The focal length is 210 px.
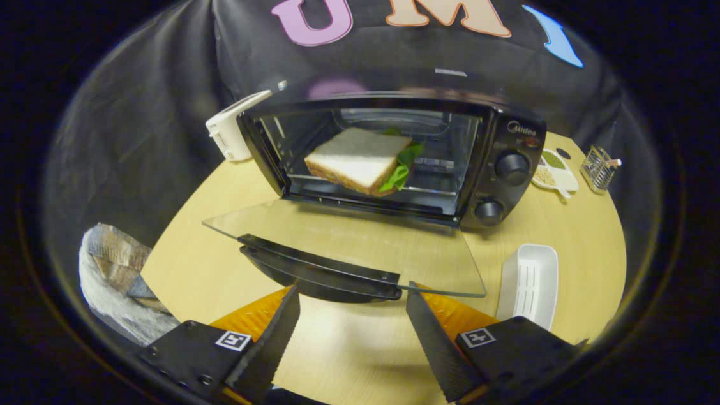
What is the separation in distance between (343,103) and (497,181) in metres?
0.172

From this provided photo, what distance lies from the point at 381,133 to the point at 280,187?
0.593 ft

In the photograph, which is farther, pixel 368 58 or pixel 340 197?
pixel 368 58

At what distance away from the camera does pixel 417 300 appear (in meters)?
0.118

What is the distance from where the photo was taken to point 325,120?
1.320 feet

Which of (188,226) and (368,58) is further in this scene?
(368,58)

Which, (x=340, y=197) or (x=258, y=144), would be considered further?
(x=340, y=197)

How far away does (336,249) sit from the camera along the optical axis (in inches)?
11.24

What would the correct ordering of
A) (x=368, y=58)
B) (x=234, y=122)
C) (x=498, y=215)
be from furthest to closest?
(x=368, y=58), (x=234, y=122), (x=498, y=215)

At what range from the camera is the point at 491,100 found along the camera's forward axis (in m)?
0.140

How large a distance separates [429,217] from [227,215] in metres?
0.363

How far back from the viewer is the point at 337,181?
25.0cm

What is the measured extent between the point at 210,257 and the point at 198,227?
0.342 feet

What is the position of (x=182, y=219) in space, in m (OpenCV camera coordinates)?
(-0.427, 0.042, 0.367)

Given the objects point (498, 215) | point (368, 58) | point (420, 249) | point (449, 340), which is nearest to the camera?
point (449, 340)

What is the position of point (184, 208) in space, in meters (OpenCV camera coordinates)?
(-0.442, 0.015, 0.392)

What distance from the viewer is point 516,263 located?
0.608 feet

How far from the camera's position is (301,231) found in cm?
31.0

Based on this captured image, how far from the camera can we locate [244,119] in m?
0.215

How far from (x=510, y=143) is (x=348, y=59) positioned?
627 millimetres

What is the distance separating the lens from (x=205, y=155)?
61.4 cm

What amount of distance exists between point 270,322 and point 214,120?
1.814 ft

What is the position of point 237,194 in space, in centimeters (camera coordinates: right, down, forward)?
(-26.1, -2.2, 39.5)
